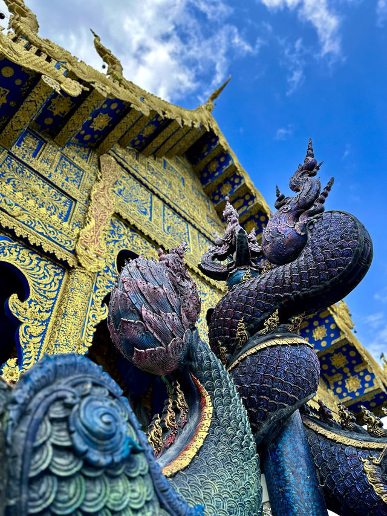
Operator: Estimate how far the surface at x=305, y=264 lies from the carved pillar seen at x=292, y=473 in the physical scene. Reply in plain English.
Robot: A straight line from the carved pillar seen at x=292, y=473 to the surface at x=305, y=264 would be 1.01 m long.
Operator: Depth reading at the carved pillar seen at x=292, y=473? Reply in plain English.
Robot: The estimated depth of the carved pillar seen at x=292, y=473 from the camera is 2.68 m.
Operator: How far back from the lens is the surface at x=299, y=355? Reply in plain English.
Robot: The distance between the lens and the surface at x=299, y=355 is 2.83 m.
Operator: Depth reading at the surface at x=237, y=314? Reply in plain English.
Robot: In this image, the depth of the surface at x=237, y=314 is roughly 3.04 m.
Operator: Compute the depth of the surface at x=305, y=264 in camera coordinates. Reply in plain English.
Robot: The distance from the camera to the surface at x=305, y=264 is 2.99 m.
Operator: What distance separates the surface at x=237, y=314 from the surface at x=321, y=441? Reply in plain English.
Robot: The straight-line distance between the surface at x=237, y=314 and the surface at x=321, y=441 is 0.74 m.
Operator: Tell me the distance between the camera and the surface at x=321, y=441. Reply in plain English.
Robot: The surface at x=321, y=441 is at a depth of 2.88 m.
